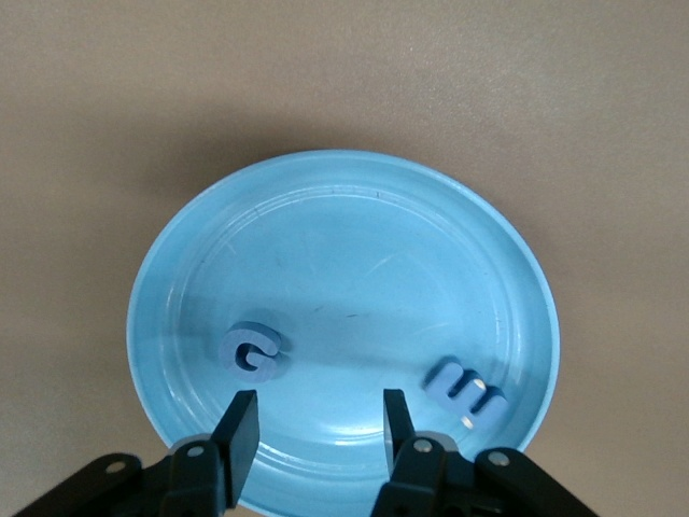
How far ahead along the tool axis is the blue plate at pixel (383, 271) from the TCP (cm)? about 3.8 centimeters
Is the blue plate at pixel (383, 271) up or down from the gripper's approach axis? up
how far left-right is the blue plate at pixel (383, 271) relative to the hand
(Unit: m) 0.028 meters to the right
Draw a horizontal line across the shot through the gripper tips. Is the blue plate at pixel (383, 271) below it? no
